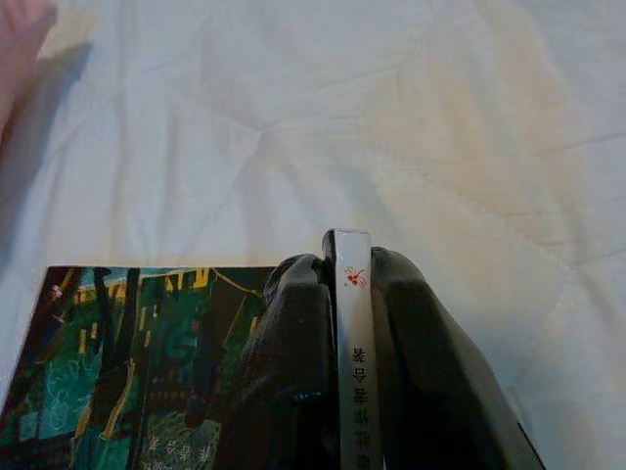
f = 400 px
Question: What's the range from the camera to pixel (201, 125)?
A) 0.785 meters B) 0.379 meters C) 0.183 meters
Answer: C)

Question: What's the range from the camera to pixel (535, 219)?
A) 0.124 meters B) 0.185 meters
Answer: A)

Question: What's the range from the camera to pixel (491, 137)?
A) 0.017 meters B) 0.069 meters C) 0.034 meters D) 0.141 meters
Answer: D)

Question: What's the range from the camera to pixel (438, 326)?
A) 0.030 meters B) 0.064 meters
Answer: B)

Question: What's the range from the camera to pixel (165, 253)?
A) 0.286 meters B) 0.154 meters
Answer: B)

Question: What's the range from the camera to pixel (493, 312)?
A) 0.113 meters B) 0.056 meters C) 0.014 meters D) 0.028 meters
Answer: A)

Question: Measure pixel (493, 312) to pixel (535, 219), straight line.
A) 0.020 meters B) 0.034 meters
Answer: B)

Question: I'd like the distance from the camera to pixel (521, 173).
A) 0.215 meters B) 0.132 meters
Answer: B)

